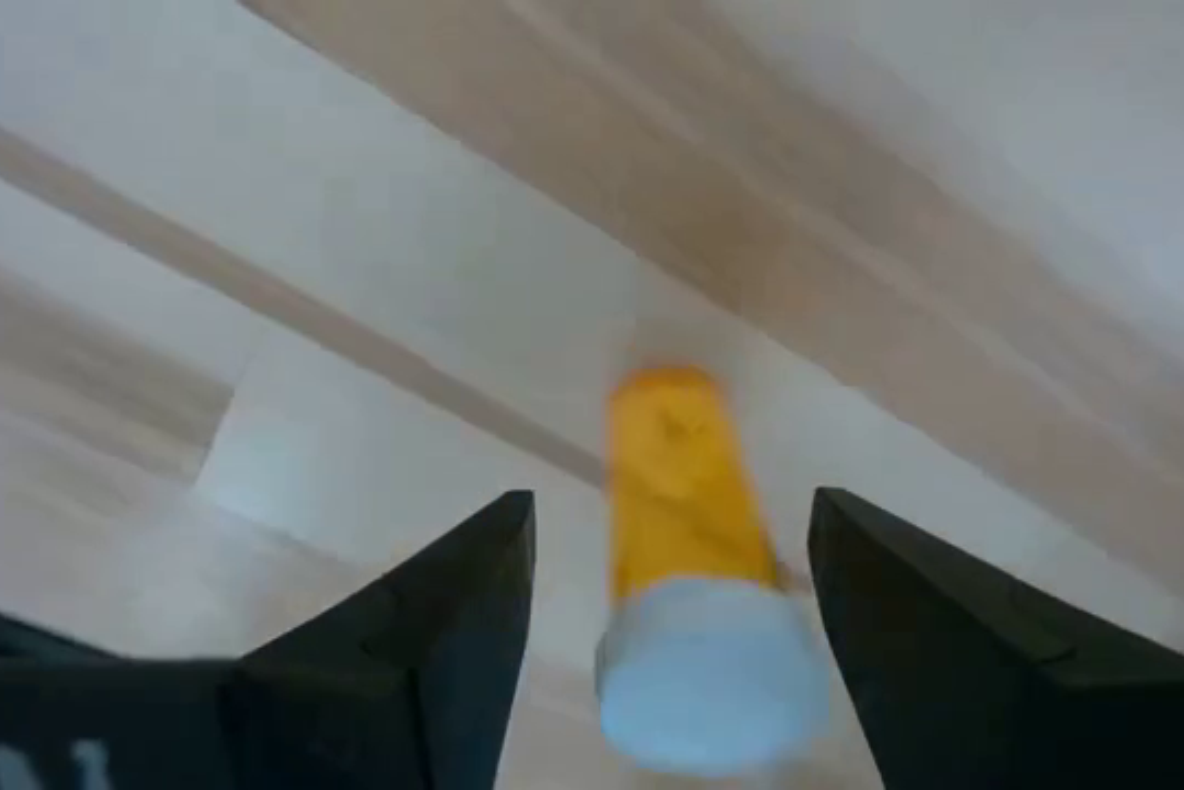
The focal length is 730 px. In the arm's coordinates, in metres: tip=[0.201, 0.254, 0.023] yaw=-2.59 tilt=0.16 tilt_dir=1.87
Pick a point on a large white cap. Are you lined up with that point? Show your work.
Large white cap: at (715, 670)
Where the gripper would land: (678, 520)
Gap right in the picture ≈ 0.003 m
Gap up in the picture ≈ -0.001 m
Picture right, in the arm's axes = (cos(yaw), sin(yaw)) = (cos(-2.59), sin(-2.59)) = (-0.852, -0.524)
Picture up, in the arm's axes = (-sin(yaw), cos(yaw)) = (0.524, -0.852)
Move = gap right × picture right + gap up × picture up = 0.003 × (-0.852, -0.524) + (-0.001) × (0.524, -0.852) = (-0.003, -0.001) m
Target = tip + move = (0.201, 0.254) + (-0.003, -0.001) = (0.198, 0.253) m
Length of the move = √((-0.003)² + (-0.001)²) = 0.003 m
Lined up (within 0.02 m)? 0.003 < 0.02, so yes
